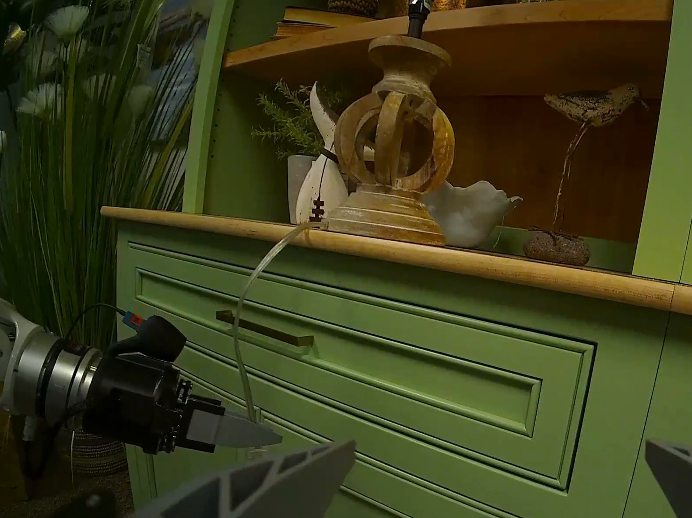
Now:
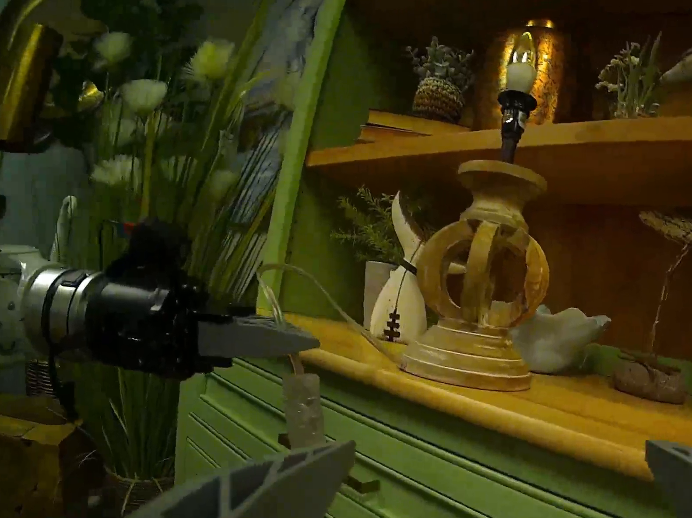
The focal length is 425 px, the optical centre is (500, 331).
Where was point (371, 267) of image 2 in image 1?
[293, 162]
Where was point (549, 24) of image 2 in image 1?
out of view
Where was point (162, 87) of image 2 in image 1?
[84, 10]
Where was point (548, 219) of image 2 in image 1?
[464, 115]
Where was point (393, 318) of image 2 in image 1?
[317, 205]
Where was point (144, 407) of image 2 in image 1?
[81, 331]
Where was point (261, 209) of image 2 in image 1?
[179, 121]
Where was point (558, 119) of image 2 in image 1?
[467, 7]
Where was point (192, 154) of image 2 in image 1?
[111, 72]
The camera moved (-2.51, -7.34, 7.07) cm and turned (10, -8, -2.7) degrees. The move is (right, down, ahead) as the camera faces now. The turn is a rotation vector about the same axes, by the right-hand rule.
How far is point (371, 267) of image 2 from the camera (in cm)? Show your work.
Match in image 1: (293, 162)
Lens distortion: too large to triangulate
Estimated depth: about 76.8 cm
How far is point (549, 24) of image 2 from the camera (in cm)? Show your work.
Match in image 1: out of view, so can't triangulate
Estimated depth: about 65.5 cm
